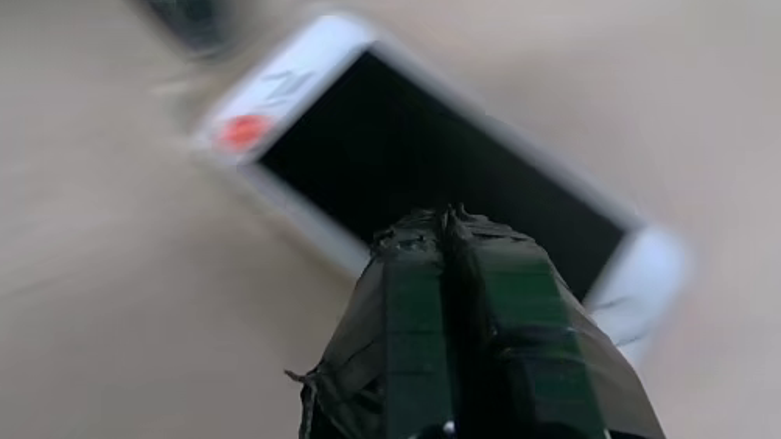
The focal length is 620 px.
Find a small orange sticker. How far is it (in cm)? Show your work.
Pixel: (241, 131)
Edges: (226, 146), (257, 115)
Size in the image = sqrt((257 - 226)**2 + (146 - 115)**2) = 44 px
Physical size ~ 1.2 cm
Distance = focal length * physical size / size in the image = 620 * 1.2 / 44 = 16.9 cm
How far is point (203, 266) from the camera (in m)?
0.150
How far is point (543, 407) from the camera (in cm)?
5.7
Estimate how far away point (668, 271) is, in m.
0.156
